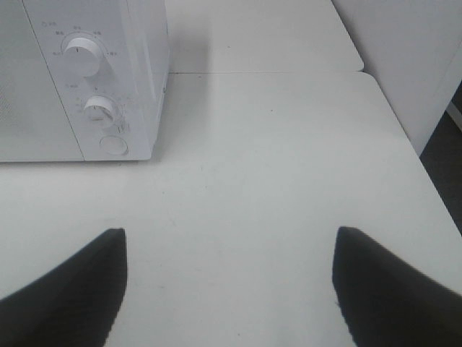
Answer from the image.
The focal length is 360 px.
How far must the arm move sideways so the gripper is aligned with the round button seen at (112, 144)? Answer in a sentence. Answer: The off-center distance of the round button seen at (112, 144) from the gripper centerline is 152 mm left.
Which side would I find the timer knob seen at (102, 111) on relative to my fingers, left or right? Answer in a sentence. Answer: In the photo, the timer knob seen at (102, 111) is found to the left of the gripper.
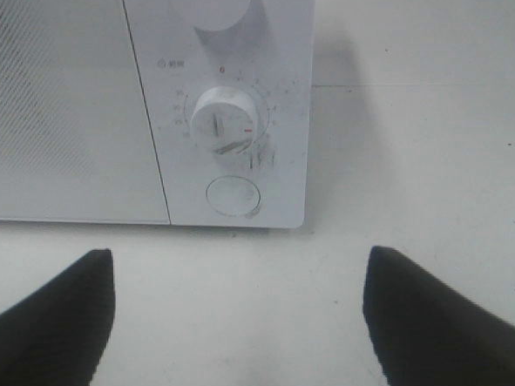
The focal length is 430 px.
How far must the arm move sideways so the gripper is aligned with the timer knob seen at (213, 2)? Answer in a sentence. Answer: The off-center distance of the timer knob seen at (213, 2) from the gripper centerline is 9 mm left.
